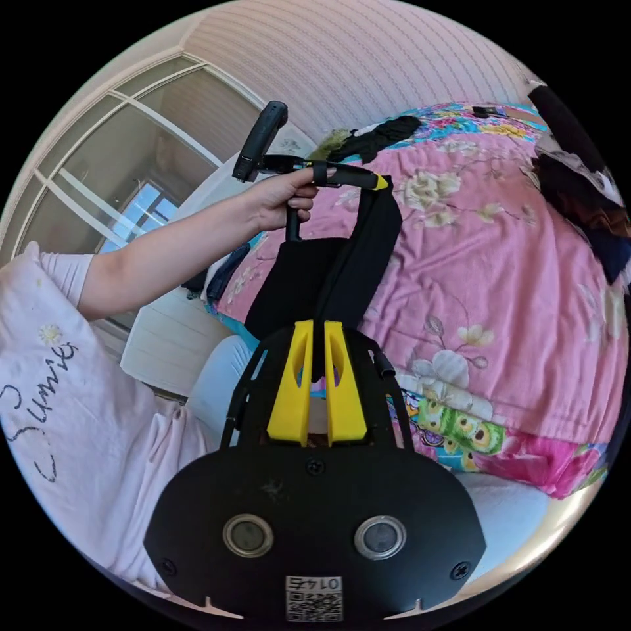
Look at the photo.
Give me the depth of the point at (302,289). (Unit: centimetres) Number only. Answer: 37
The point at (384,409) — depth (centimetres)? Number only. Answer: 6
i need the depth for the point at (196,326)
(Unit: centimetres) Number only. Answer: 118
Quick check: how far is the point at (450,368) from the point at (453,385) (centimetres)? Number only. Answer: 2
Is the point at (248,318) nearer the camera than the point at (450,368) is? (Y/N) Answer: N
Checking: how far is the point at (336,158) from my camera right now (centimetres)? Number only. Answer: 73
how far is it the point at (302,289) to the point at (384,409)
(Unit: centimetres) Number only. Answer: 33
How far from the camera would you say the point at (453,385) is (centimetres)? Number only. Answer: 15
